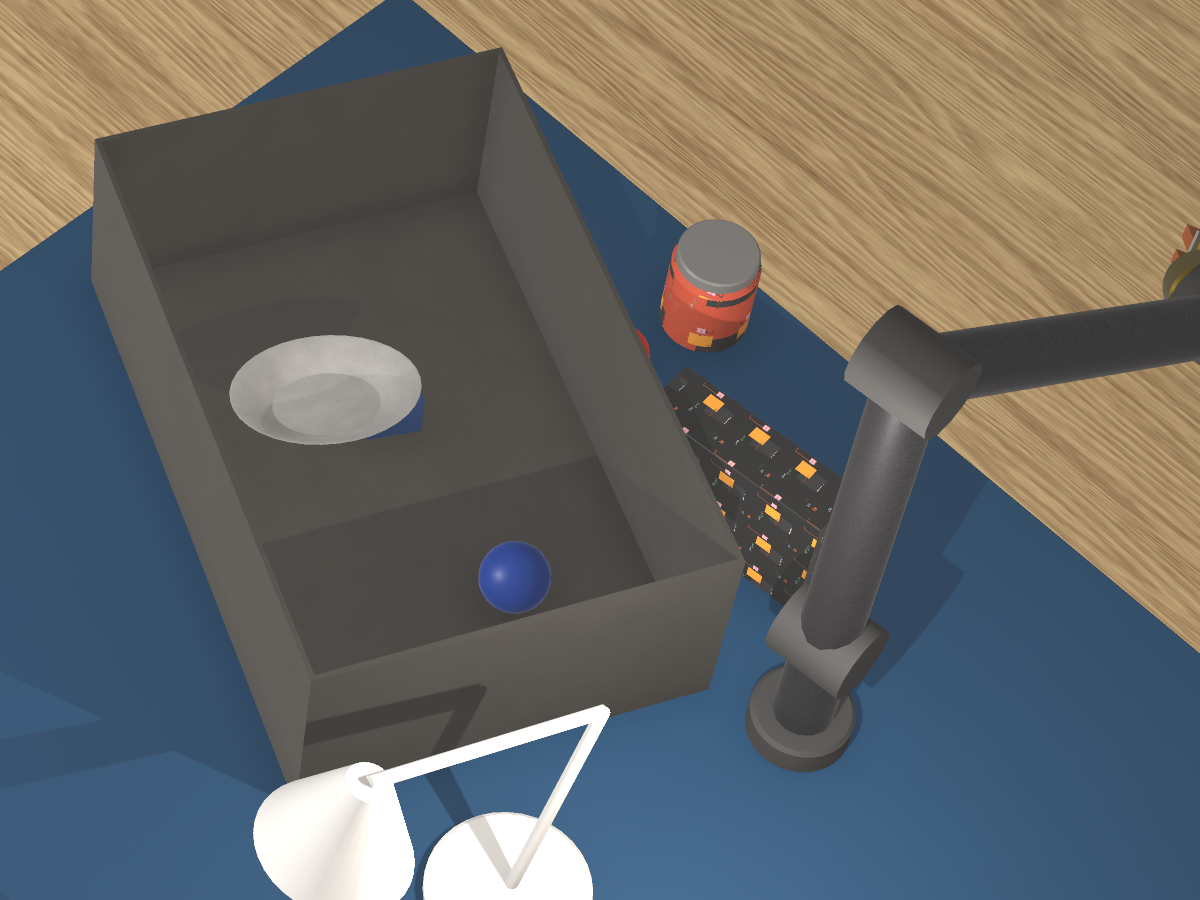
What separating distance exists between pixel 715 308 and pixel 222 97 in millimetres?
1168

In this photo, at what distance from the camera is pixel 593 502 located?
142.63 inches

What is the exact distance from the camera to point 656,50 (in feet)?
15.669

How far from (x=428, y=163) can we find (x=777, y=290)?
93.7 centimetres

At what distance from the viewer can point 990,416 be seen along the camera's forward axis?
4527 millimetres

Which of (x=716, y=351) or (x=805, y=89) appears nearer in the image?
(x=716, y=351)

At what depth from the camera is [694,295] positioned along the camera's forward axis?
3.664 meters

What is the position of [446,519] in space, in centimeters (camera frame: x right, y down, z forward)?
(-14.3, 6.5, 359.2)

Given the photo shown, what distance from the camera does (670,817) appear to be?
3.449 meters

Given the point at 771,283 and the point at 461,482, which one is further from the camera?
the point at 771,283

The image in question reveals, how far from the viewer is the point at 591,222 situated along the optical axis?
381.1 cm

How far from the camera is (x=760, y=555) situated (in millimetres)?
3557

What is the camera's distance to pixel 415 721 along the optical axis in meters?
3.360

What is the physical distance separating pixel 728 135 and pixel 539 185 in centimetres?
112.7

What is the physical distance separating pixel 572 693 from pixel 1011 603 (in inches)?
18.10

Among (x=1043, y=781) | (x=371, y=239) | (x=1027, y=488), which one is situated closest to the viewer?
(x=1043, y=781)

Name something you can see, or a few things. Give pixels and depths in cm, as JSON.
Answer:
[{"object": "plate", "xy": [325, 389], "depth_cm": 359.5}, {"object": "ball", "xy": [514, 577], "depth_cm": 349.3}]

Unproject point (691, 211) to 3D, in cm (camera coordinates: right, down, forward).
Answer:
(11.0, -28.8, 464.2)
